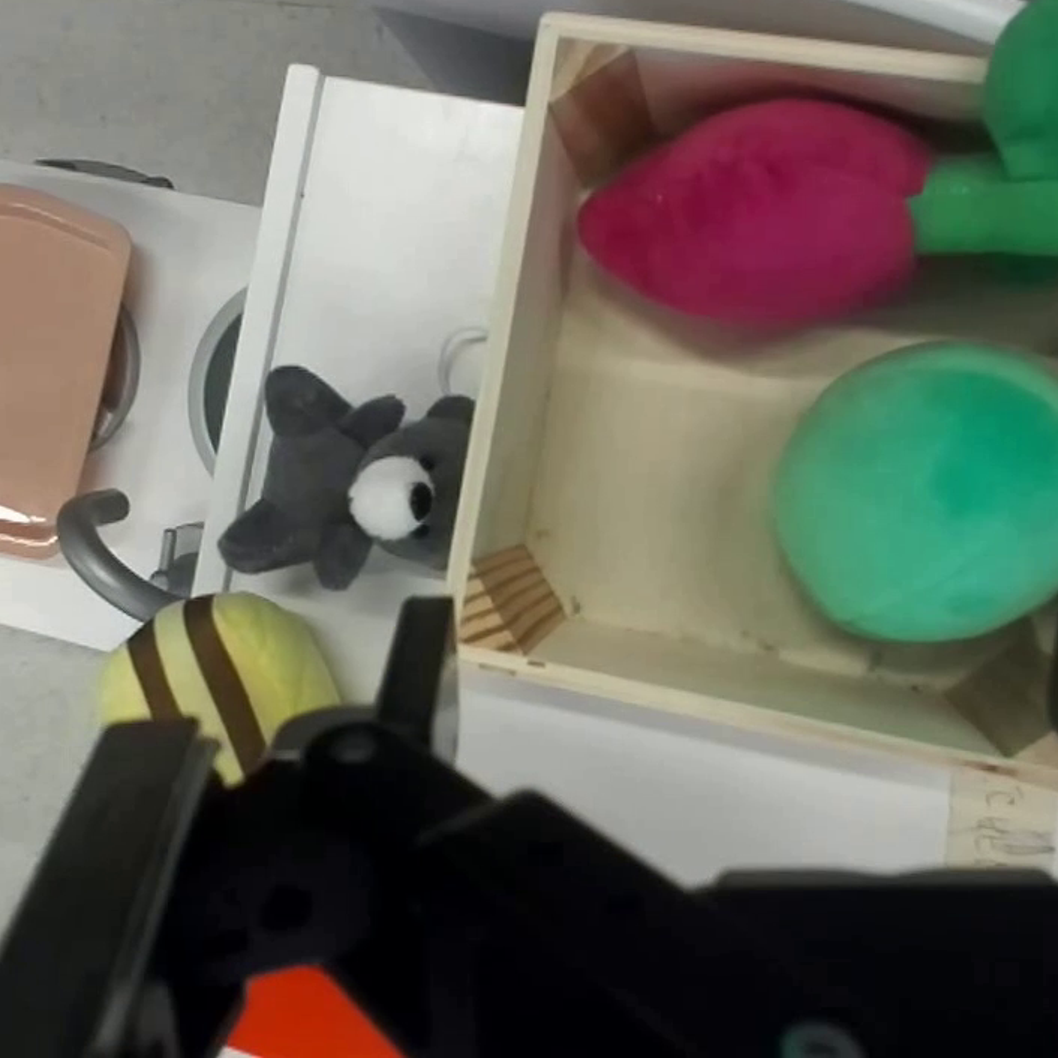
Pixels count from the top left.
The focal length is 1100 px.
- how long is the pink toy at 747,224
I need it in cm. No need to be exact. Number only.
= 7
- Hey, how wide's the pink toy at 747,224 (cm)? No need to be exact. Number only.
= 4
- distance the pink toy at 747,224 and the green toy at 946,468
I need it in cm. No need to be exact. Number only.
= 6
